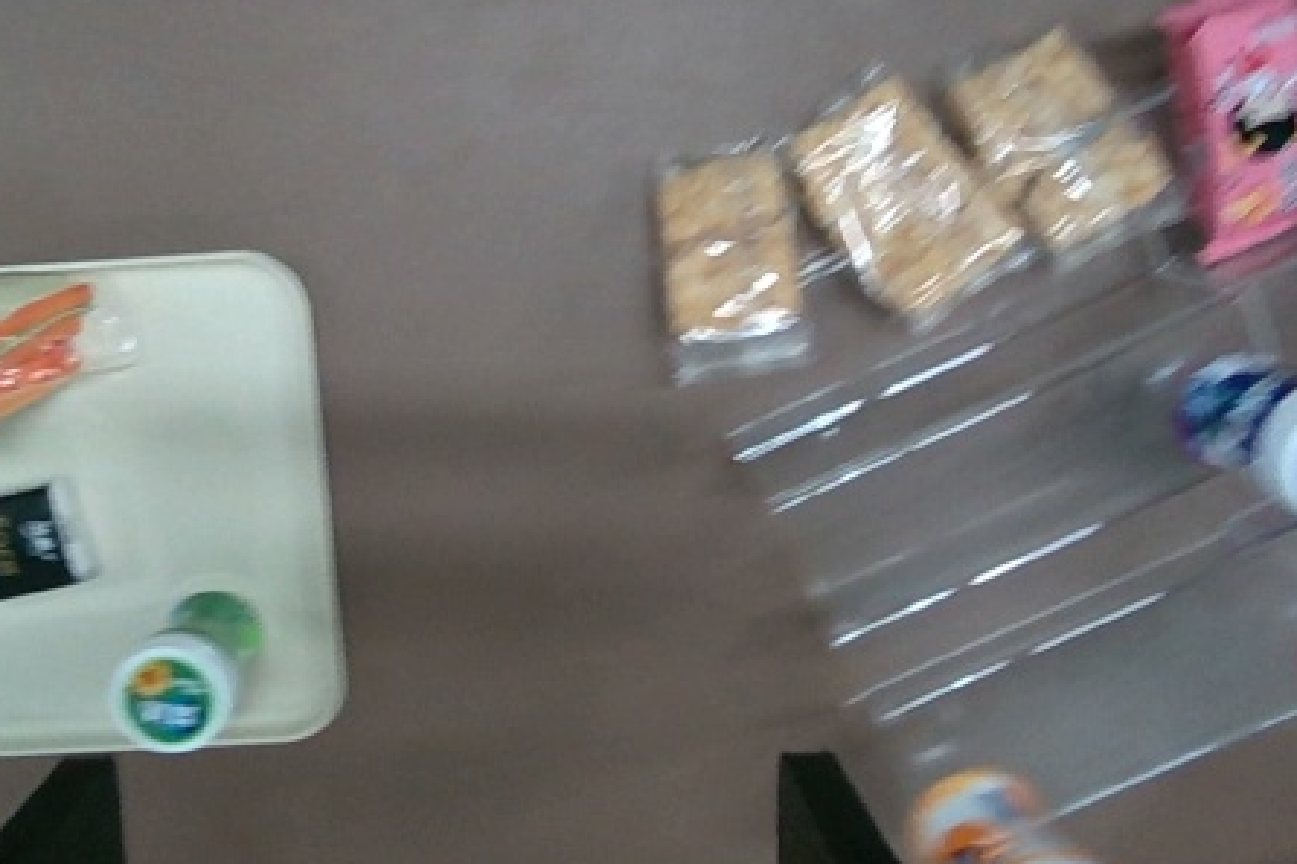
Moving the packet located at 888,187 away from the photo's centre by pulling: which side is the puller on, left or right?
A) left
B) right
B) right
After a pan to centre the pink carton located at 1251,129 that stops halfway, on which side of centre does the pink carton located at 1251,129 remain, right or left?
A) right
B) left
A) right
